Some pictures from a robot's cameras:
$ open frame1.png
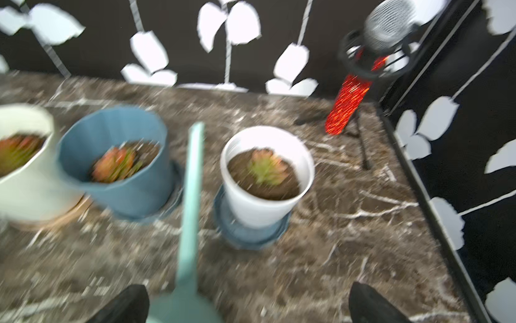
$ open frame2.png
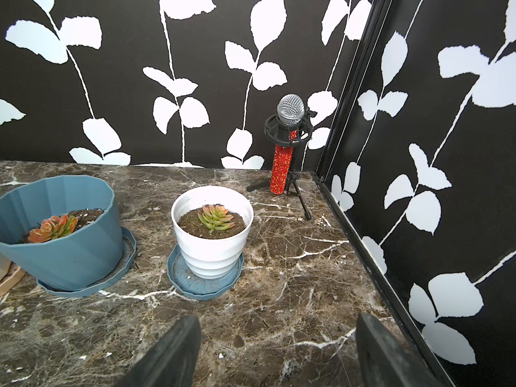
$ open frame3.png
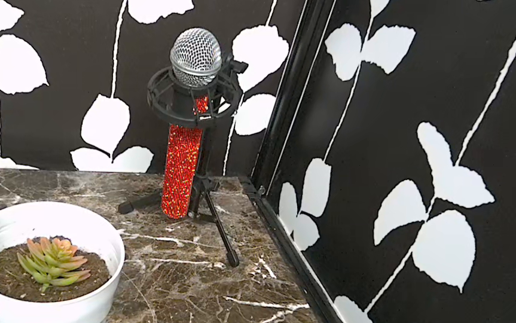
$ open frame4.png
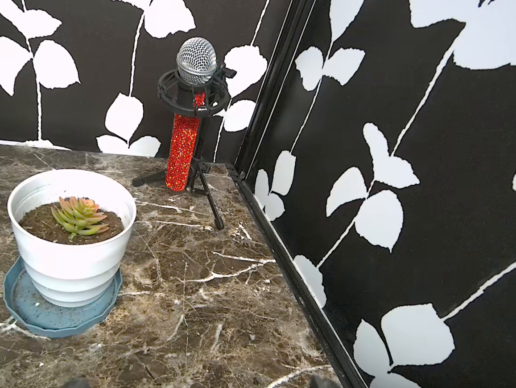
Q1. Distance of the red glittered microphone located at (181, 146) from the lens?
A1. Approximately 46.5 centimetres

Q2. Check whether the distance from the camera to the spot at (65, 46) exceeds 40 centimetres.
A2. Yep

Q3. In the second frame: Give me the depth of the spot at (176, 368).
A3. Approximately 7.6 centimetres

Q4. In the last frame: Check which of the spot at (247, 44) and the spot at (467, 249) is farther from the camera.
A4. The spot at (247, 44)

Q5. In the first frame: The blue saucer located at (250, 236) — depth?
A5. Approximately 35.0 centimetres

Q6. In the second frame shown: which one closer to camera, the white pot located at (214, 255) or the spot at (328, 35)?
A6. The white pot located at (214, 255)

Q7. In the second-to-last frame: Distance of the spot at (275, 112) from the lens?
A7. Approximately 76.9 centimetres

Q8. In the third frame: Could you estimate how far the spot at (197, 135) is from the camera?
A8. Approximately 47.2 centimetres

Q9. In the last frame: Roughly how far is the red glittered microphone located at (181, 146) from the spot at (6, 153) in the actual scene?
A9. Approximately 34.2 centimetres

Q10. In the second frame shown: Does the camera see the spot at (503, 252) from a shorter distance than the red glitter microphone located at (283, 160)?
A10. Yep

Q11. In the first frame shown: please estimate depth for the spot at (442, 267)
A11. Approximately 36.9 centimetres

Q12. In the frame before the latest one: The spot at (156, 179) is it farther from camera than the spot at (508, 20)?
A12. Yep

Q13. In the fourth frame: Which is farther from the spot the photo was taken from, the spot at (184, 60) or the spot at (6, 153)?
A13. The spot at (6, 153)

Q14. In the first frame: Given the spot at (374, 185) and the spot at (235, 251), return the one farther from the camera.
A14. The spot at (374, 185)

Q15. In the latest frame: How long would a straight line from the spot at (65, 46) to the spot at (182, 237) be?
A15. Approximately 38.2 centimetres

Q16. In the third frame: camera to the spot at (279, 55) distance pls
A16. Approximately 72.5 centimetres

